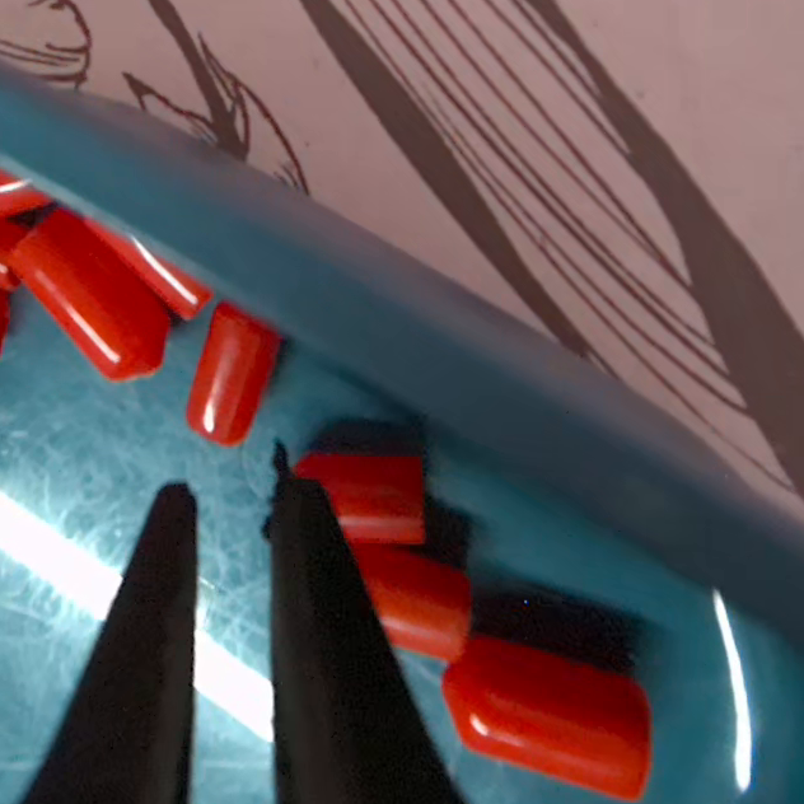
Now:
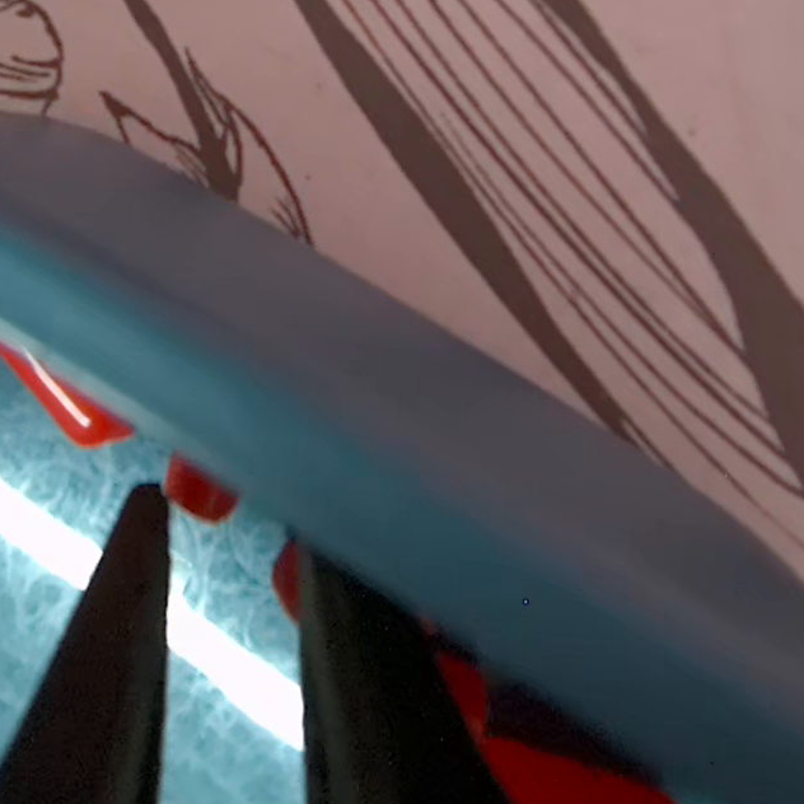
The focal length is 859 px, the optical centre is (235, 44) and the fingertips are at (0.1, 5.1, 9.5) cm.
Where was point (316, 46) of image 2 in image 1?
[312, 28]
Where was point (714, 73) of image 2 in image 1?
[658, 42]
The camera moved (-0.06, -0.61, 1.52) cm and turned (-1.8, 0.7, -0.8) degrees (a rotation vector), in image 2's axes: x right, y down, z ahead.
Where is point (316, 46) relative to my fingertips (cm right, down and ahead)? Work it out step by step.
In image 1: (312, 28)
Lens distortion: small
Without the rotation = (312, 28) rotated by (1.8, -0.7, 0.8) degrees = (302, 2)
Shift in y = 2 − 46 = -44 px
Pixels from centre = 2 − 44 = -42 px
Depth = (focal length × move down − pixels from centre × move ahead) / shift = (859 × (-0.61) − (-42) × 1.52) / (-44) = (-523.99 − (-63.84)) / (-44) = -460.15 / (-44) = 10.5 cm
Right of the camera = (x − centre x) × depth / focal length = (316 − 235) × 10.5 / 859 = 1.0 cm
Down from the camera = (y − centre y) × depth / focal length = (46 − 44) × 10.5 / 859 = 0.0 cm
From the fingertips = (right, down, depth) − fingertips = (1.0, 0.0, 10.5) − (0.1, 5.1, 9.5) = (0.9, -5.1, 1.0) cm
Between the fingers? no
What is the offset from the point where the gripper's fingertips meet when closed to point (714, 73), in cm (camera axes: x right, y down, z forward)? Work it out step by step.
In image 1: (658, 42)
Lens distortion: small
Without the rotation = (658, 42) rotated by (1.8, -0.7, 0.8) degrees = (645, 21)
Shift in x = 645 − 714 = -69 px
Pixels from centre = 645 − 235 = 410 px
Depth = (focal length × move right − pixels from centre × move ahead) / shift = (859 × (-0.06) − 410 × 1.52) / (-69) = (-51.54 − 623.2) / (-69) = -674.74 / (-69) = 9.8 cm
Right of the camera = (x − centre x) × depth / focal length = (714 − 235) × 9.8 / 859 = 5.5 cm
Down from the camera = (y − centre y) × depth / focal length = (73 − 44) × 9.8 / 859 = 0.3 cm
From the fingertips = (right, down, depth) − fingertips = (5.5, 0.3, 9.8) − (0.1, 5.1, 9.5) = (5.4, -4.8, 0.3) cm
Between the fingers? no
